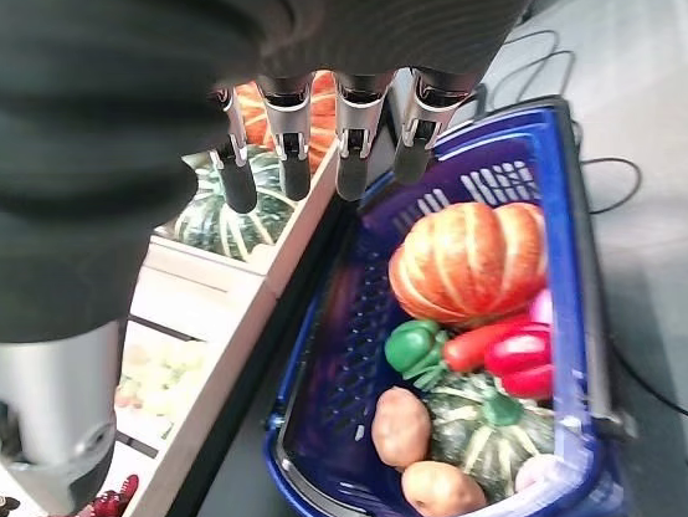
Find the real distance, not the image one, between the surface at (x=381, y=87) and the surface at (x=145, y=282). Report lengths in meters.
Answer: 0.624
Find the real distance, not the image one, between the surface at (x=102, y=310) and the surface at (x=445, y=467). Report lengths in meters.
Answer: 0.450
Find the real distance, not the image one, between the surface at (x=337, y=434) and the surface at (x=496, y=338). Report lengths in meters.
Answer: 0.212
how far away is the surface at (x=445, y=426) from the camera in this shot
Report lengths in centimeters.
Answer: 47.5
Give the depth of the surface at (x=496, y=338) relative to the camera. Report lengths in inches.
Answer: 17.4
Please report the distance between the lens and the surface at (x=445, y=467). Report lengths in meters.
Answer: 0.424
